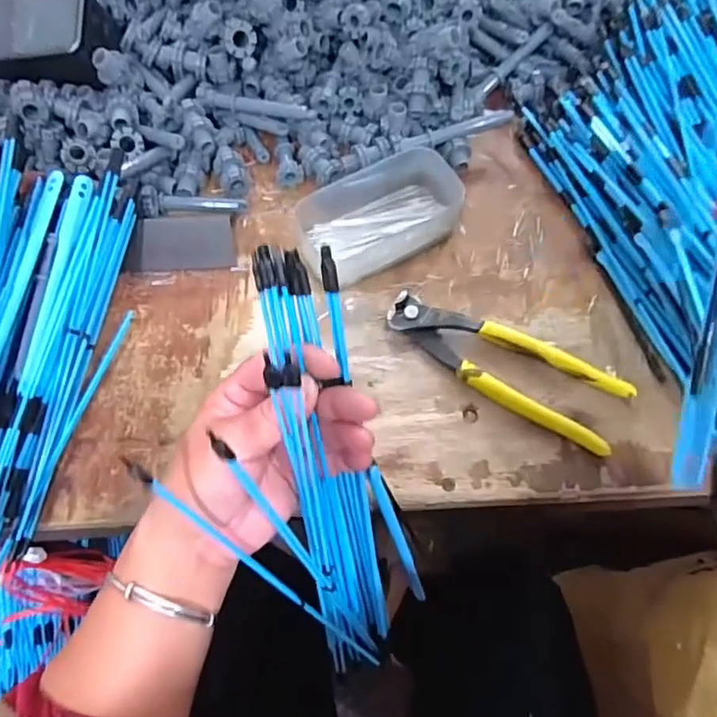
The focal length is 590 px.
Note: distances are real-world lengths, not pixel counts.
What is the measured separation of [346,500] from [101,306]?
0.213 m

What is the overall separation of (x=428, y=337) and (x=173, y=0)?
0.350 meters

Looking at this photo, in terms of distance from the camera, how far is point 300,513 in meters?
0.312

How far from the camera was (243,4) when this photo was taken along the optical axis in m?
0.468

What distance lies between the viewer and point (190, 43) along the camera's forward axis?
1.556ft

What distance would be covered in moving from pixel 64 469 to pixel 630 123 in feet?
1.501

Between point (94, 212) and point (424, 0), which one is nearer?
point (94, 212)

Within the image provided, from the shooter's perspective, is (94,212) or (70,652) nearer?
(70,652)

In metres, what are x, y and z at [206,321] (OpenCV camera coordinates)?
(-0.110, -0.026, 0.418)

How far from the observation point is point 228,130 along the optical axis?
18.85 inches

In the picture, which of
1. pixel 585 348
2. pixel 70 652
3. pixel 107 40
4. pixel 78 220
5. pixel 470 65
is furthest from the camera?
pixel 470 65

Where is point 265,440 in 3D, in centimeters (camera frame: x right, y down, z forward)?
(-4.5, 4.0, 27.4)

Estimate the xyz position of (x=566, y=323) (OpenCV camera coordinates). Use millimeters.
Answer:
(144, -23, 425)

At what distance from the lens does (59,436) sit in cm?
36.2

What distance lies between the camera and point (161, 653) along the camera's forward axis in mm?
273

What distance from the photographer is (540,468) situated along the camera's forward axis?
14.68 inches

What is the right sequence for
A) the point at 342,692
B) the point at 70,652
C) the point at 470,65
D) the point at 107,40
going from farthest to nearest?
the point at 342,692 → the point at 470,65 → the point at 107,40 → the point at 70,652

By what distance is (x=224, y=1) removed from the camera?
0.464 meters

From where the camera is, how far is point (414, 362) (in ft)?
1.338

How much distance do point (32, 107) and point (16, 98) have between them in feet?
0.038

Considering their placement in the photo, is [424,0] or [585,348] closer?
[585,348]

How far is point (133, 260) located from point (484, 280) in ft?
0.849

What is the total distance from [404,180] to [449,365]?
154 mm
